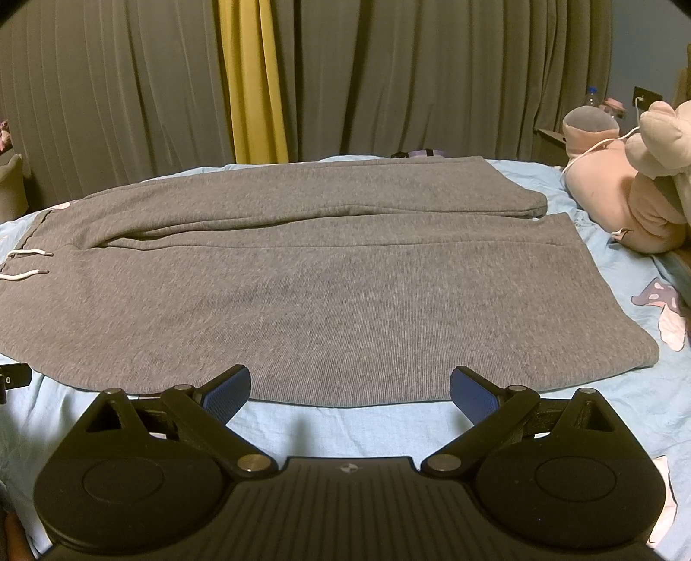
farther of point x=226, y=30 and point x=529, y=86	point x=529, y=86
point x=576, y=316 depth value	23.6 cm
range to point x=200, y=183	45.9 cm
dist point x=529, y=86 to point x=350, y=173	113.4 cm
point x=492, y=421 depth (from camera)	6.9 cm
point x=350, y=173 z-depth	43.8 cm
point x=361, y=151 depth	119.4 cm
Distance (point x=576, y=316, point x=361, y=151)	112.6 cm
